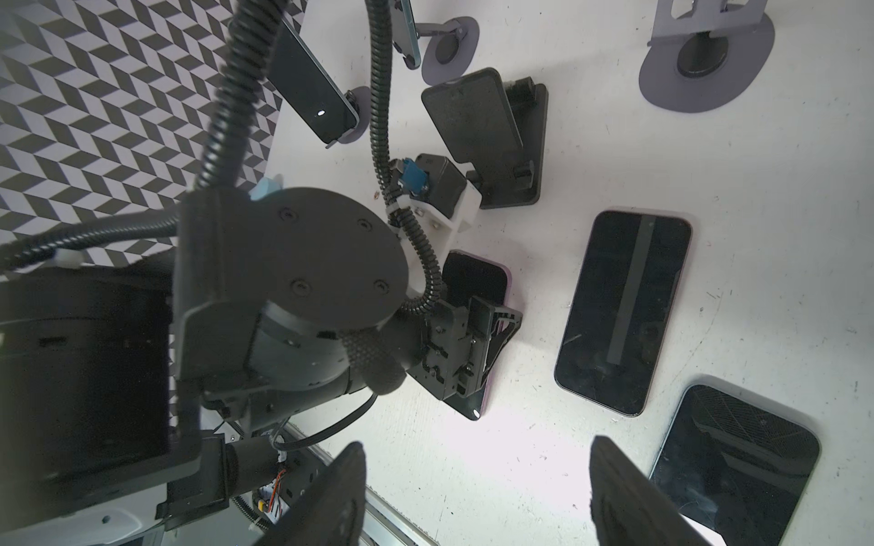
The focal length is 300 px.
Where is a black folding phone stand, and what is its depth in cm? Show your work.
Location: (487, 114)
Edge pixels: (476, 72), (522, 205)
Size in the image = √((522 − 476)² + (205 − 72)²) = 141 px
Physical size ≈ 11.5 cm
Depth = focal length × physical size ÷ size in the image = 300 × 11.5 ÷ 141 = 24.5 cm
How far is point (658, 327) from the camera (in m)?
0.23
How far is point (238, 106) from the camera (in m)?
0.09
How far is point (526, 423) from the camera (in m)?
0.27
